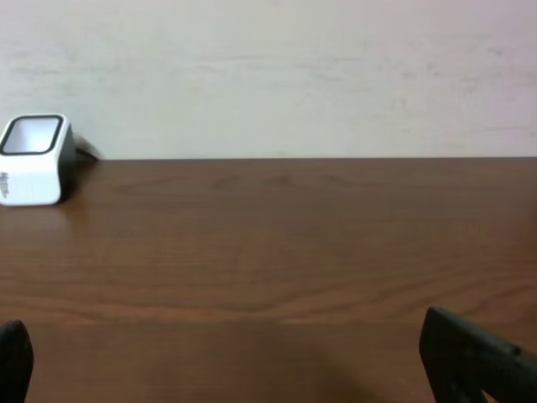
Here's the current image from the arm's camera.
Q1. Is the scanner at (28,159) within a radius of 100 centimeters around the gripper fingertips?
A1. yes

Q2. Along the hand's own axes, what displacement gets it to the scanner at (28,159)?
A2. left: 23.0 centimeters / down: 6.3 centimeters / forward: 36.9 centimeters

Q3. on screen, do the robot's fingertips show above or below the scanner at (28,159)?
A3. below

